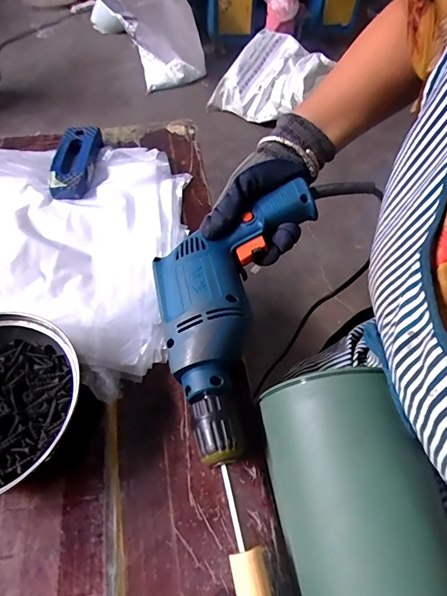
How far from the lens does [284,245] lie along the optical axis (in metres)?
0.376

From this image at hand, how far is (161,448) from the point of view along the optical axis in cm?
32.9

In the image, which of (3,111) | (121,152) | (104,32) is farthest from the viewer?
(104,32)

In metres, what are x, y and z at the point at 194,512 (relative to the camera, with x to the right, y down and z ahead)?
(-0.023, 0.170, 0.301)

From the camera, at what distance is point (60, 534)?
0.293 meters

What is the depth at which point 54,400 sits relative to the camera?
1.045ft

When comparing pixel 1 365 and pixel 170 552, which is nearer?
pixel 170 552

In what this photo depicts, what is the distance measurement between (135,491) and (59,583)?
3.03 inches

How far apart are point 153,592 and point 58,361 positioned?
195 millimetres

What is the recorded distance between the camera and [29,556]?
285 millimetres

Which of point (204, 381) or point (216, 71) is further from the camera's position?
point (216, 71)

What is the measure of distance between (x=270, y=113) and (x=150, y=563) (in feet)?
5.785

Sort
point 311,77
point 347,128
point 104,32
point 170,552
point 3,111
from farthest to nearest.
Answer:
point 104,32, point 3,111, point 311,77, point 347,128, point 170,552

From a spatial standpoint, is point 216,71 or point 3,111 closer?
point 3,111

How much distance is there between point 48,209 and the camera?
0.484 m

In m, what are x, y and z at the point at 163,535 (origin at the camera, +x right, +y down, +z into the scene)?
(-0.047, 0.184, 0.294)

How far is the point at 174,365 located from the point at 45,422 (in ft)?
0.374

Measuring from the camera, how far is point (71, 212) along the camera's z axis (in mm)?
477

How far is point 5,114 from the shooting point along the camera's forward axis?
1.796 metres

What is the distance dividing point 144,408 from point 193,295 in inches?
4.51

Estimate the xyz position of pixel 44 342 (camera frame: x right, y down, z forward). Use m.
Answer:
(-0.163, 0.041, 0.345)

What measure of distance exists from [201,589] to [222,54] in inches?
90.59

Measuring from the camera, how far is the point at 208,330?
31.5 centimetres
